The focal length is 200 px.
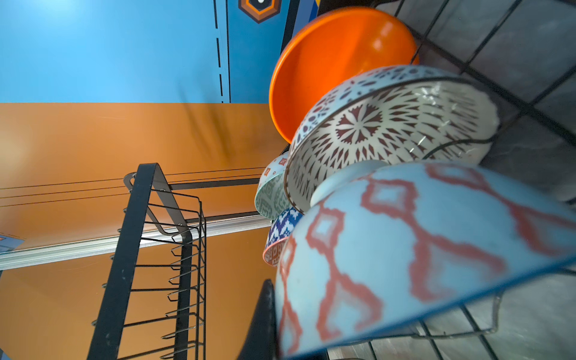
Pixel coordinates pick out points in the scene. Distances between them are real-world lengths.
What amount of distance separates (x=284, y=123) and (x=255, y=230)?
2.425ft

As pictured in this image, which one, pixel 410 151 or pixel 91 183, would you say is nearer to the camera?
pixel 410 151

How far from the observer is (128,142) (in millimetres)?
339

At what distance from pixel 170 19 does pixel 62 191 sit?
1.476ft

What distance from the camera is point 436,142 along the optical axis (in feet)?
0.441

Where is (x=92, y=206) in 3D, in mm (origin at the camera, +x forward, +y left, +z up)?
(503, 469, -75)

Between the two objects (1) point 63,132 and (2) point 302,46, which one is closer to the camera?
(2) point 302,46

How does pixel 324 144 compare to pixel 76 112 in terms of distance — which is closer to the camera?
pixel 324 144

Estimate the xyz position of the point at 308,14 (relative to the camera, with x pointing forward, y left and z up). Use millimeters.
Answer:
(223, -30, 165)

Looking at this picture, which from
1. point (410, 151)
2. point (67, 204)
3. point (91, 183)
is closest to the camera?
point (410, 151)

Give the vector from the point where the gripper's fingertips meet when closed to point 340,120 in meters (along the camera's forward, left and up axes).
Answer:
(0.051, -0.044, 0.087)

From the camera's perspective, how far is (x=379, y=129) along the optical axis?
6.04 inches

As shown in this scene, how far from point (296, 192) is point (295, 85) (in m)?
0.084

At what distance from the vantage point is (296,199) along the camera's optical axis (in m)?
0.140

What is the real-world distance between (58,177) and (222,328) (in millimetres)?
618

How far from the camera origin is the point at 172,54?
9.17 inches

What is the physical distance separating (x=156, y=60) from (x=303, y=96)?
0.605ft

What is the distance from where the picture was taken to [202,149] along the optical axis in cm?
39.4

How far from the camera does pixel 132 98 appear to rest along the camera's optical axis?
10.67 inches

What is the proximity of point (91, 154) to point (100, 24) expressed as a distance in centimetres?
23.5

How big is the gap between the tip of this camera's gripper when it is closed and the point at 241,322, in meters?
0.767

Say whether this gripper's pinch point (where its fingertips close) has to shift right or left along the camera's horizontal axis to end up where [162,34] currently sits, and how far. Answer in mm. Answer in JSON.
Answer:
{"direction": "left", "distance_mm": 124}

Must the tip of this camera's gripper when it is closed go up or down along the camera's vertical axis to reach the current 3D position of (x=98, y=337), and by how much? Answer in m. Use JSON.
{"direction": "down", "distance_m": 0.053}

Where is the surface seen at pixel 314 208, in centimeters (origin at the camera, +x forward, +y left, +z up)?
(7.7, -1.3, -1.2)

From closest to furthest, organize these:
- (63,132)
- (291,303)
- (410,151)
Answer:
(291,303)
(410,151)
(63,132)

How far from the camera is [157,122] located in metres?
0.315

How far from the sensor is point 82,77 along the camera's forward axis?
234mm
